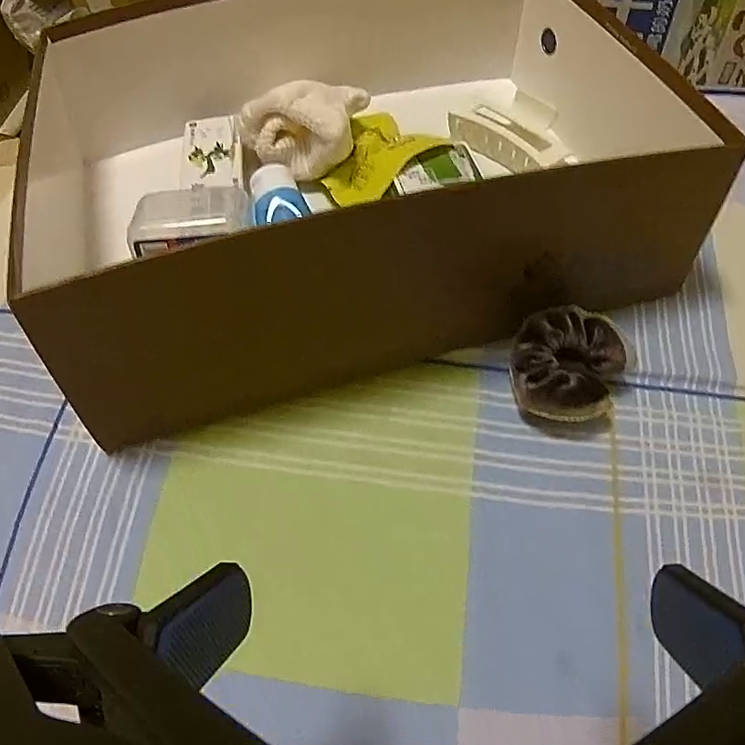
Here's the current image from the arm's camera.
Q: How wide is the dark velvet scrunchie where the fingers would close on it (centimetres)? Reply in plain English.
A: I'd say 5.5 centimeters.
